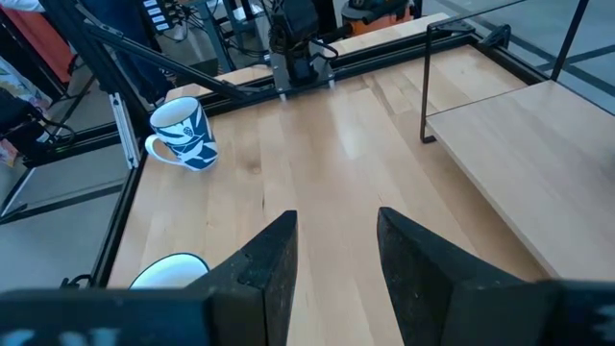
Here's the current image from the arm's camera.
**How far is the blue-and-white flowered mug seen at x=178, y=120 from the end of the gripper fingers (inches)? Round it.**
17 in.

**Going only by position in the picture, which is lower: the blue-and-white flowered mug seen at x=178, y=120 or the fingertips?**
The fingertips.

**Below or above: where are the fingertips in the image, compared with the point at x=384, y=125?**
Below.

